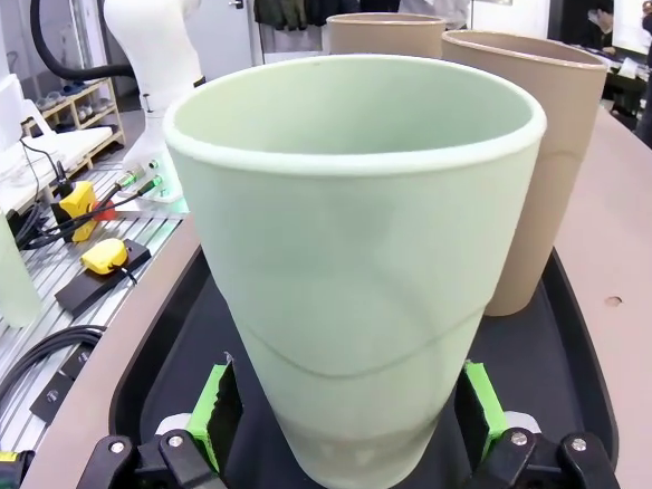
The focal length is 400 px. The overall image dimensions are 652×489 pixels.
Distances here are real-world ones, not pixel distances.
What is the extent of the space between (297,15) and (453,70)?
150.73 inches

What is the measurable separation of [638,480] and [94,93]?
3.623m

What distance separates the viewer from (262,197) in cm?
6.1

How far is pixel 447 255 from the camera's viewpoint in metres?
0.068

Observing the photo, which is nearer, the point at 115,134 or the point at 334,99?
the point at 334,99

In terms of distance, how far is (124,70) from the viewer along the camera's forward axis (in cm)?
59.7

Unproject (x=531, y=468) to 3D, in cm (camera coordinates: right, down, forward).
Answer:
(5.1, 5.5, 8.1)

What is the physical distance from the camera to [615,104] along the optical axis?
2128 mm

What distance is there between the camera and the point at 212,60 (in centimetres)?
383.5

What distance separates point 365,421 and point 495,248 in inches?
2.38

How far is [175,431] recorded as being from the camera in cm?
9.4

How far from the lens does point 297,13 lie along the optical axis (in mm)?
3315

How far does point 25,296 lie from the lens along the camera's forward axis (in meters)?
0.446

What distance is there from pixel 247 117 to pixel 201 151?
5.6 cm

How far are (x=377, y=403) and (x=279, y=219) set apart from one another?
0.198 ft

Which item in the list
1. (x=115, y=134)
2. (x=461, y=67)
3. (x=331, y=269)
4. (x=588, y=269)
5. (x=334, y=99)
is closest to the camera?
(x=331, y=269)

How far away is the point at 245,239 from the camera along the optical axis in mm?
70

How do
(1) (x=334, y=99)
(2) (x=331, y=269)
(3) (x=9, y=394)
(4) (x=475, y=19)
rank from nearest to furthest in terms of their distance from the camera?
1. (2) (x=331, y=269)
2. (1) (x=334, y=99)
3. (3) (x=9, y=394)
4. (4) (x=475, y=19)

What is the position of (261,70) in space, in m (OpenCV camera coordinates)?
(-0.020, -0.052, 0.114)

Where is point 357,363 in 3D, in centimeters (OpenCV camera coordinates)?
(0.7, 2.6, 8.5)

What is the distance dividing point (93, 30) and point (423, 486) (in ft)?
16.962

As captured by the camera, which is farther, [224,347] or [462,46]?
[224,347]

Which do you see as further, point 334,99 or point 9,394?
point 9,394
